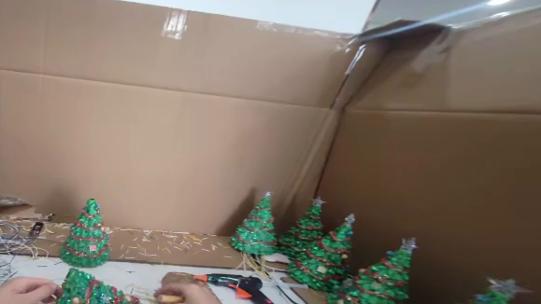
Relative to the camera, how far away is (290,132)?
789mm

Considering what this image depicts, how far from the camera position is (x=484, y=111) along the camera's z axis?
0.672 meters

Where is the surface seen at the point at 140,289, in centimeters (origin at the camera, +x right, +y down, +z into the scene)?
(-19.2, 30.8, 43.7)

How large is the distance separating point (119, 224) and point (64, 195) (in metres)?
0.179

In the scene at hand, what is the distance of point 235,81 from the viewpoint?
26.78 inches

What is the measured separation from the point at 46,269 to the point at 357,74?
80.7 cm

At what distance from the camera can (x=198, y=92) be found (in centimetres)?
65.2

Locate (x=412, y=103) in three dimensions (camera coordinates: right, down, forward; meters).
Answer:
(0.212, -0.101, 0.707)

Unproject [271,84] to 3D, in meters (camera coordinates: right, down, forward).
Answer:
(-0.008, -0.179, 0.714)

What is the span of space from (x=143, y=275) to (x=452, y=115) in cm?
62.0

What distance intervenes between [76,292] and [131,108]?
481mm

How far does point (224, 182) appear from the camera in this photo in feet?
2.511

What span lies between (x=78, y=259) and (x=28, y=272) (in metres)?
0.095

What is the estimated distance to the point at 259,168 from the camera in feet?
2.608

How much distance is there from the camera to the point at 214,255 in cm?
67.3

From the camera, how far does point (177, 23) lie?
0.595m

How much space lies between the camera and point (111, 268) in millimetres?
475
